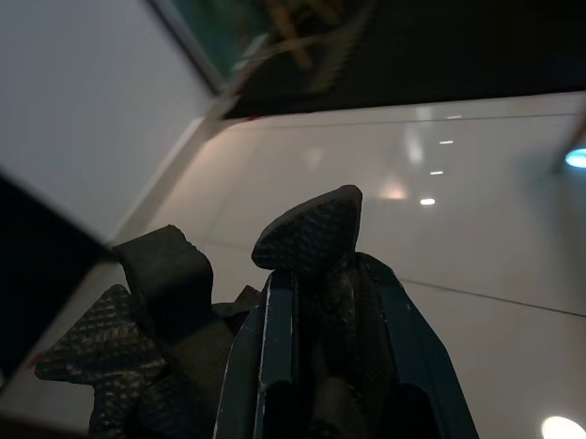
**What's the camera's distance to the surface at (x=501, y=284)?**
Looks like 78.0 centimeters.

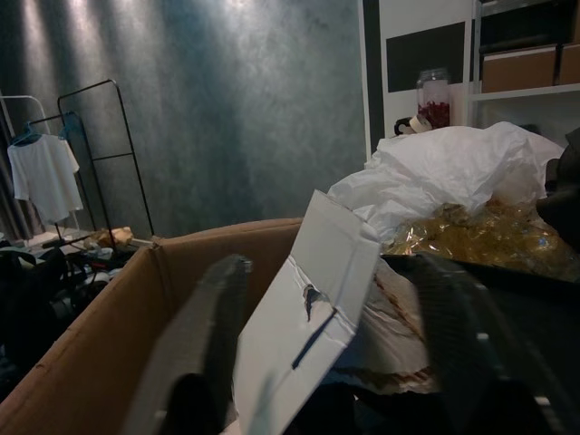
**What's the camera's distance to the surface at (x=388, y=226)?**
Looks like 22.8 centimeters.

